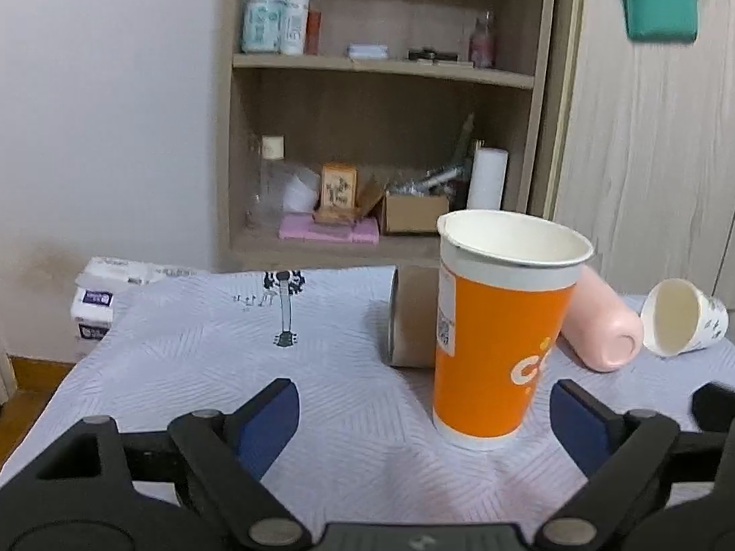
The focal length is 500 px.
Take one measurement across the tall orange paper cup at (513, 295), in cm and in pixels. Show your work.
Actual size: about 14.2 cm
Opposite edges: (510, 436), (515, 213)
Size in the image = sqrt((515 - 510)^2 + (436 - 213)^2) = 223 px
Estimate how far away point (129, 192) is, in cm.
104.9
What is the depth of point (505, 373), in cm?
27.6
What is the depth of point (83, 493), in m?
0.059
